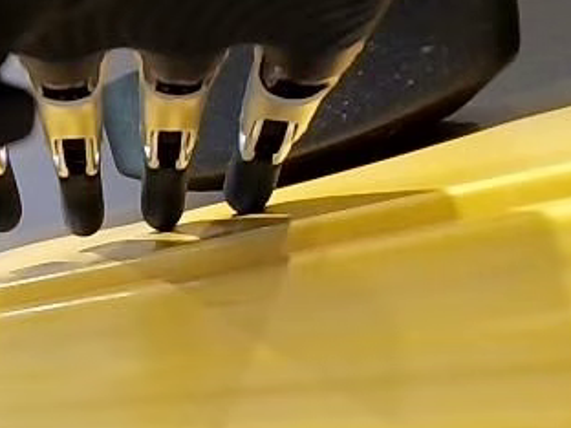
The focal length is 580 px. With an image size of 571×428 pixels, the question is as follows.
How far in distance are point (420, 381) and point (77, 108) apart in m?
0.111

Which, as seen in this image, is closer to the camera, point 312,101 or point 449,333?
point 449,333

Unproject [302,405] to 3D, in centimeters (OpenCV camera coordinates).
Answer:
(0.3, 3.1, 9.3)

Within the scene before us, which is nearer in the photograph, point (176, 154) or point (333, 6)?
point (333, 6)

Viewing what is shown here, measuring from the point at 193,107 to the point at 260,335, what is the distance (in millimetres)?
86

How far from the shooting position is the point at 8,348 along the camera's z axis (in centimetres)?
10.5

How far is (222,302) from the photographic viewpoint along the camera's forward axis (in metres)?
0.095

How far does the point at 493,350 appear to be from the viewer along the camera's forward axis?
8.7 centimetres

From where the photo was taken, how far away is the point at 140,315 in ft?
0.323

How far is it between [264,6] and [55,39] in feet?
0.099

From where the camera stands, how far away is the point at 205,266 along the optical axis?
9.6cm

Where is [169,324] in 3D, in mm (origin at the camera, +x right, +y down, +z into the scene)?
(-19, 19, 97)

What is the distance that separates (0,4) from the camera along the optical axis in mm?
51

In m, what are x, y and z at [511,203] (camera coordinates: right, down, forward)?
(0.029, 0.000, 0.089)

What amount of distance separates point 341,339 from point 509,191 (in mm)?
29

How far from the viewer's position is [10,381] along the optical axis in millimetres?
105

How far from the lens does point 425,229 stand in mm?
89

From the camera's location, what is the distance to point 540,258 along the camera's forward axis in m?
0.086

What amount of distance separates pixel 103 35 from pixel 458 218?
2.19 inches

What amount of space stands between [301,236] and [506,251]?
27 mm

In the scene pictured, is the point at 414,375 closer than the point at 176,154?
Yes
